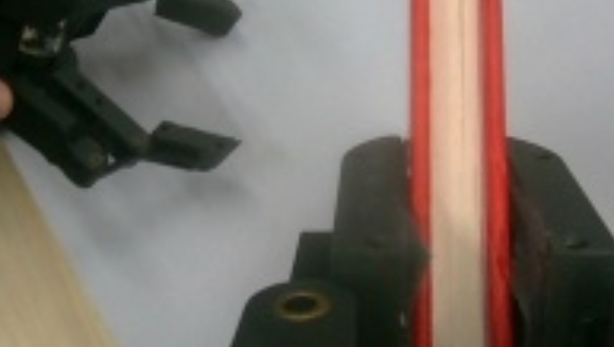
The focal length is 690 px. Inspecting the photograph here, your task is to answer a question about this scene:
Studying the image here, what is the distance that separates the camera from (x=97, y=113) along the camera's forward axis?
0.302 metres

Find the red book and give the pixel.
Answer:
(456, 84)

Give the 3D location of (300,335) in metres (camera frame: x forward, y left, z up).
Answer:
(0.066, 0.000, -0.015)

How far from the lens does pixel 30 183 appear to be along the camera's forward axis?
37.7 centimetres

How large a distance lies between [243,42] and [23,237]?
158 mm

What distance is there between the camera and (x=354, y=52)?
0.367 m

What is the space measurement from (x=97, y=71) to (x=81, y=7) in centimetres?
6.4

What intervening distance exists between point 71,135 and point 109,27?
12.5cm

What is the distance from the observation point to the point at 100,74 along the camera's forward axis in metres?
0.389

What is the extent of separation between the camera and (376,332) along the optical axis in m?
0.077

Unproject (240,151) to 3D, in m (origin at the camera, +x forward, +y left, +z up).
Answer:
(0.362, 0.033, 0.012)

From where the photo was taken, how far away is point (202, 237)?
351 mm

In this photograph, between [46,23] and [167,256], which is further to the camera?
[167,256]

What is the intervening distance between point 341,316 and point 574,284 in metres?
0.026

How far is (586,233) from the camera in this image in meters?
0.075

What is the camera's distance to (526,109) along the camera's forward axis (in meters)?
0.341

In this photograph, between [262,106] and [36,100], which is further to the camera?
[262,106]

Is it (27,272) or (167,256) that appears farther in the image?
(27,272)
